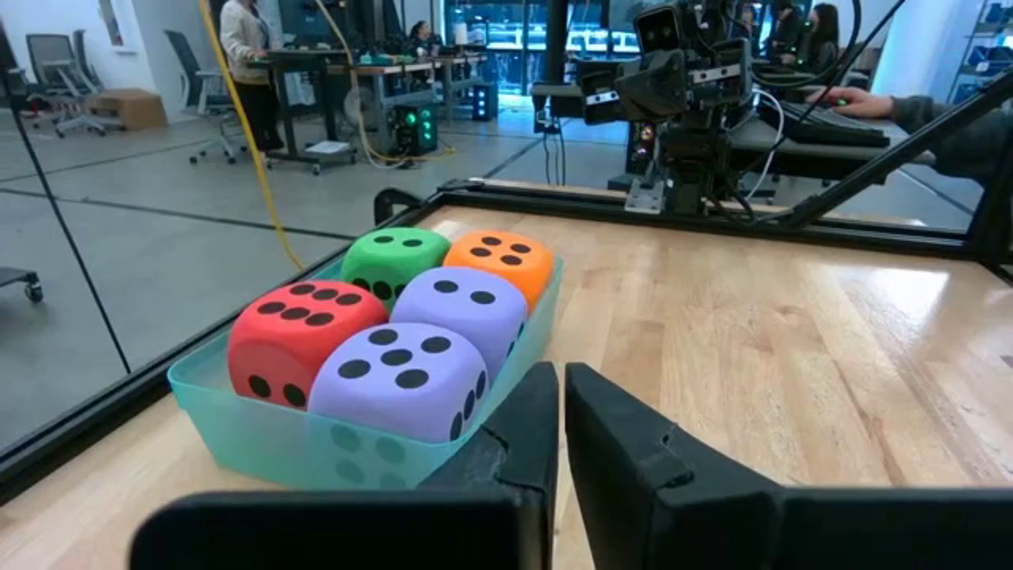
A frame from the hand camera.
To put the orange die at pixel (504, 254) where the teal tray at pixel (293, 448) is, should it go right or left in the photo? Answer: Left
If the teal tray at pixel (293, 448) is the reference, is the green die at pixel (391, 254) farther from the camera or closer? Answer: Farther
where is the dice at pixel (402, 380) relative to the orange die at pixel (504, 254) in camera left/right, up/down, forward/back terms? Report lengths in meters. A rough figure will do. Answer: Left 0.05 m; down 0.08 m; back 0.14 m
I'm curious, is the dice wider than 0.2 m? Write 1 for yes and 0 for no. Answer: 0
